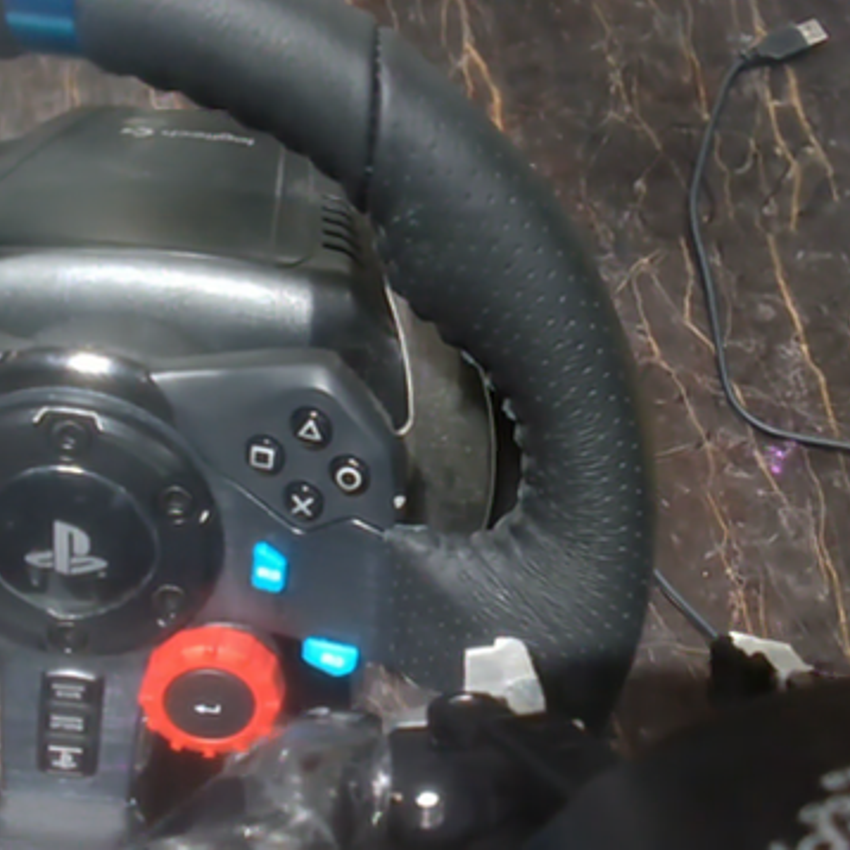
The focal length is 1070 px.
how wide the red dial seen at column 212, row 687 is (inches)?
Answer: 1.3 inches
